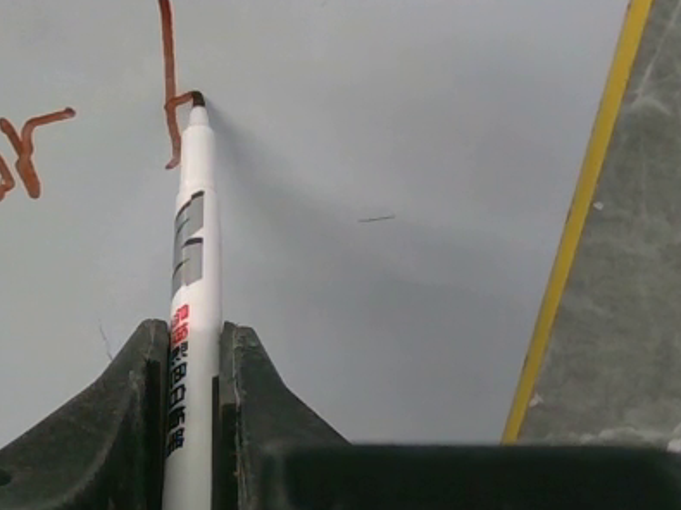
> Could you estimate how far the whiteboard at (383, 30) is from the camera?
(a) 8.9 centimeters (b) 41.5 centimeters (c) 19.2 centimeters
c
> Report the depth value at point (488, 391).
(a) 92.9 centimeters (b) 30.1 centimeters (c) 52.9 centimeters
b
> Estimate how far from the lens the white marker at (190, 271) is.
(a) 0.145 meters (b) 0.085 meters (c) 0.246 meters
a
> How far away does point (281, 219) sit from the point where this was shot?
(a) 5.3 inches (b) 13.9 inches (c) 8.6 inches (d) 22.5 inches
c
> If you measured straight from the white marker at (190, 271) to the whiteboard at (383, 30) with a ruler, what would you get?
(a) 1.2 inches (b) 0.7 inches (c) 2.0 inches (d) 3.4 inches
d
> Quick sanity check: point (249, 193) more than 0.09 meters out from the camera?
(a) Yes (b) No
a
